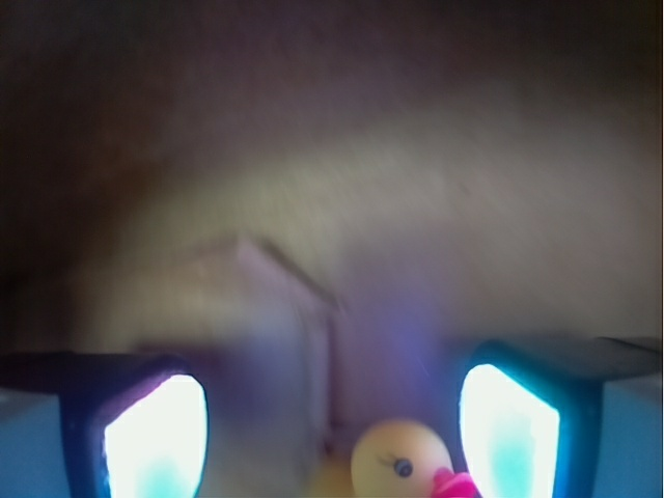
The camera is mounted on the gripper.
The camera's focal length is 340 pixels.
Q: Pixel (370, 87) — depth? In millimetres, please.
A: I'd say 88 millimetres.
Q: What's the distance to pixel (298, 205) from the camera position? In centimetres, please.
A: I'd estimate 9.1 centimetres.
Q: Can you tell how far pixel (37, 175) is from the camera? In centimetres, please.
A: Approximately 10.2 centimetres.
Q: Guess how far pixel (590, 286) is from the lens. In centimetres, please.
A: The depth is 8.1 centimetres.
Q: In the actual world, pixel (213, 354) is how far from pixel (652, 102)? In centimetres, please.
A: My estimate is 13.6 centimetres.
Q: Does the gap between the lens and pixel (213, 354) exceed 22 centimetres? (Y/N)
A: N
